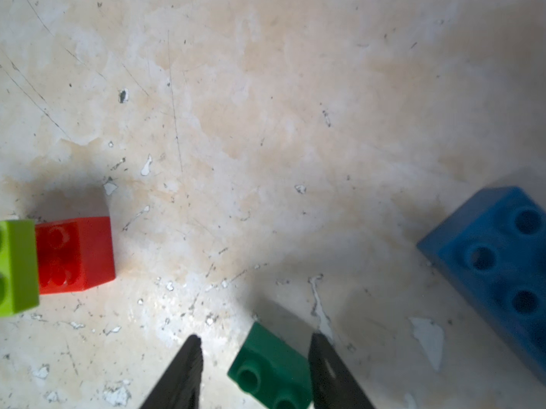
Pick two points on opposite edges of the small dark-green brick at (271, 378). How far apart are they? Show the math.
Real size ≈ 2.4 cm
Edges: (256, 400), (294, 349)
Size in the image = √((294 − 256)² + (400 − 349)²) = 64 px
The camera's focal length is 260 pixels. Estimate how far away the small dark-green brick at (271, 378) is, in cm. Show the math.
Distance = focal length × real size / size in the image = 260 × 2.4 / 64 = 9.8 cm
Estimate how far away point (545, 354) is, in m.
0.078
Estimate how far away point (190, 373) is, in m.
0.079
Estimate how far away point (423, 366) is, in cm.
10.2
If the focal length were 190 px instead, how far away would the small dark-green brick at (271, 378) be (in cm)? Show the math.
Distance = focal length × real size / size in the image = 190 × 2.4 / 64 = 7.1 cm
